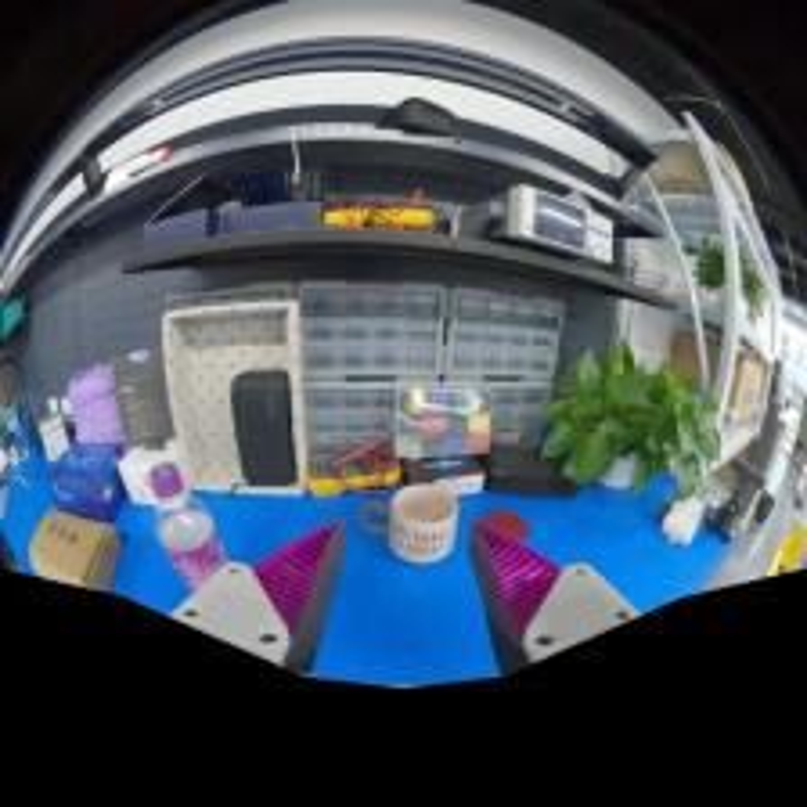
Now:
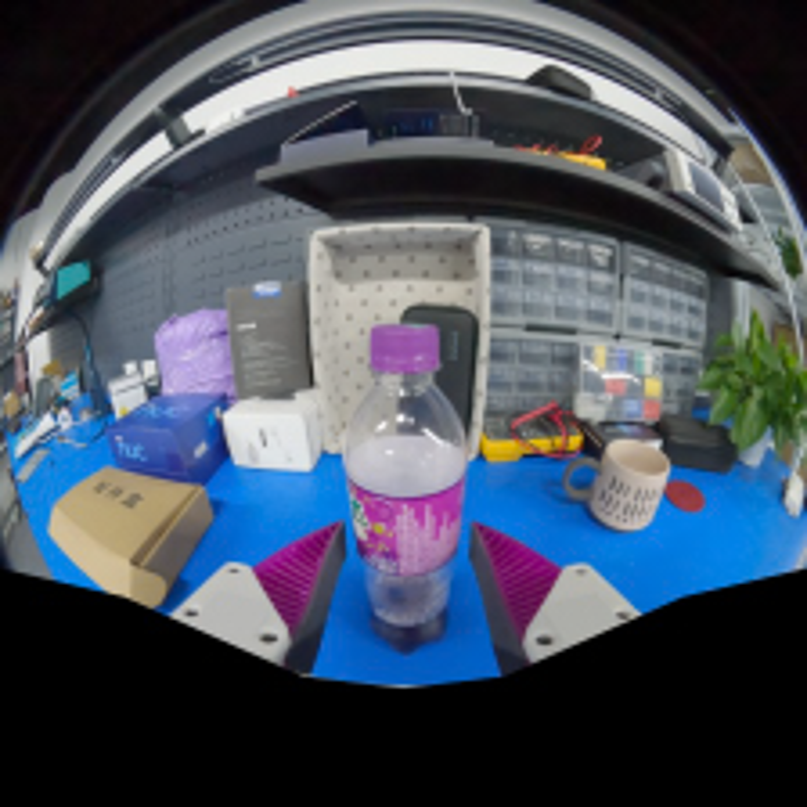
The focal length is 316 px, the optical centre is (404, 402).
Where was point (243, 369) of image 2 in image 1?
[128, 424]
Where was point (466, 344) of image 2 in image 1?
[281, 405]
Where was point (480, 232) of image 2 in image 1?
[289, 308]
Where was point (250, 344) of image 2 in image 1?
[131, 403]
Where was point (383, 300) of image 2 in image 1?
[224, 364]
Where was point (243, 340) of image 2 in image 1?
[126, 400]
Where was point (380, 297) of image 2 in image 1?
[221, 361]
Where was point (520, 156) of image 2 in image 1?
[321, 235]
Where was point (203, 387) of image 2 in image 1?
[104, 436]
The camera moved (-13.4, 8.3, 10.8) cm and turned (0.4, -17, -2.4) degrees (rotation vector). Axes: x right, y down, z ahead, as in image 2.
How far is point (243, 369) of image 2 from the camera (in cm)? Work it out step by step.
Match in image 1: (128, 424)
Lens distortion: too large to triangulate
Depth ≈ 48.2 cm
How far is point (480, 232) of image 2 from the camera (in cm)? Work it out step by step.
Match in image 1: (289, 308)
Lens distortion: too large to triangulate
Depth ≈ 36.9 cm
